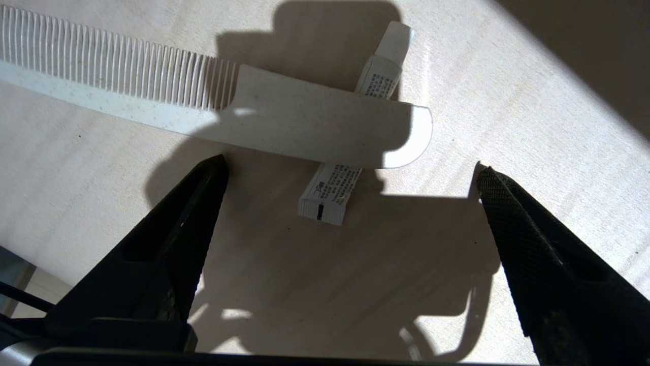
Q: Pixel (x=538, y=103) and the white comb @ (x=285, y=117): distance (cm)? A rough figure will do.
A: ~9 cm
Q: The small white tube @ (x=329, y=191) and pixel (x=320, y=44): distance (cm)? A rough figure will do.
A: ~5 cm
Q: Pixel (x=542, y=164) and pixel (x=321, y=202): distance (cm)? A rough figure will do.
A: ~8 cm
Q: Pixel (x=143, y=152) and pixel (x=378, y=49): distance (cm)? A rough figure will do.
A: ~9 cm
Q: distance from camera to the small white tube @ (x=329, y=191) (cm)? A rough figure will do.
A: ~12 cm
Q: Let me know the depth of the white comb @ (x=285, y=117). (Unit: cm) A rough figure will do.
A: ~11 cm
